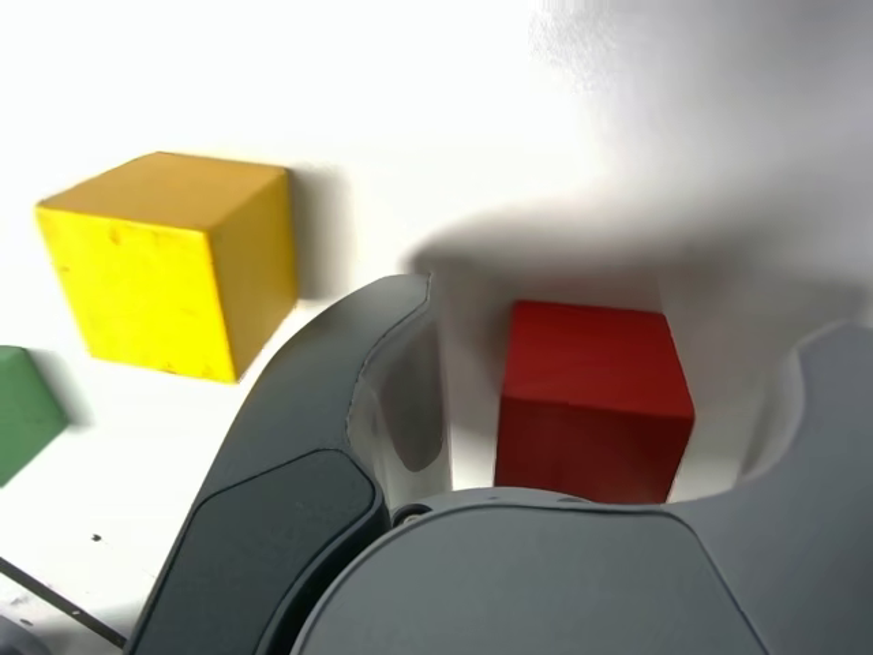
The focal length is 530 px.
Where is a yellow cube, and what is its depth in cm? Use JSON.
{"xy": [171, 249], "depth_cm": 10.9}
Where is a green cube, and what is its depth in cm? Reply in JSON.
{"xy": [32, 415], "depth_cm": 20.4}
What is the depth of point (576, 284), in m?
0.14
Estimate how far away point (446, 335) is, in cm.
15.7
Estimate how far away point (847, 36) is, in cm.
10.0
